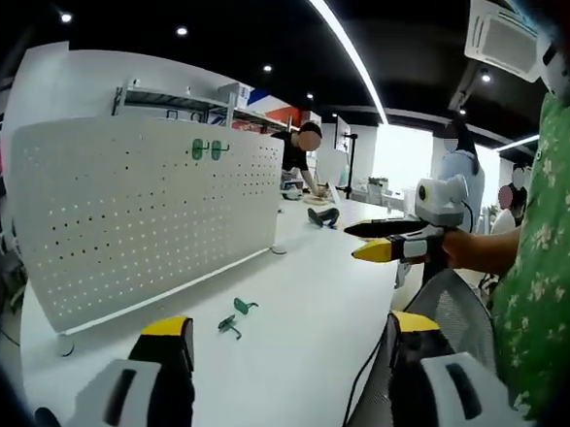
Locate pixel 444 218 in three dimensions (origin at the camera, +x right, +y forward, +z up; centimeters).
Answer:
(21.6, 21.7, -0.5)

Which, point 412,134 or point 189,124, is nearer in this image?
point 189,124

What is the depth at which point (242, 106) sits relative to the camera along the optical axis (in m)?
2.800

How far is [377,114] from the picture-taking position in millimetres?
5072

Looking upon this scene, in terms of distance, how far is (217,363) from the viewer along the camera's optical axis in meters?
0.244

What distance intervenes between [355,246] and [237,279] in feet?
1.712

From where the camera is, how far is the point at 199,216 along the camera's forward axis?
43.2 centimetres

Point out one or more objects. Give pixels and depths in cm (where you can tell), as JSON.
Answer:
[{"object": "white table", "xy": [290, 305], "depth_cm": 41.8}, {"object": "white perforated mounting plate", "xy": [146, 213], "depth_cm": 31.9}, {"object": "cable", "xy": [352, 395]}]

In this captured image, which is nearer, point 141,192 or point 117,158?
point 117,158

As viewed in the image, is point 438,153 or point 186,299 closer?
point 186,299

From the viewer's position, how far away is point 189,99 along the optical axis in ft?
6.749

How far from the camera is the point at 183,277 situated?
416 millimetres

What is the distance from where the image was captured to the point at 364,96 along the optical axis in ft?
13.528

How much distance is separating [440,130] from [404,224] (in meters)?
6.225

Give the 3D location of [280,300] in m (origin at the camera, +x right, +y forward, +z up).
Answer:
(-0.011, 0.433, -0.195)

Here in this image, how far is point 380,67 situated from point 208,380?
4.087 m

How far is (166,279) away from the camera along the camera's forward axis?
0.378 meters

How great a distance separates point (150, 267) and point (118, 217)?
0.406ft
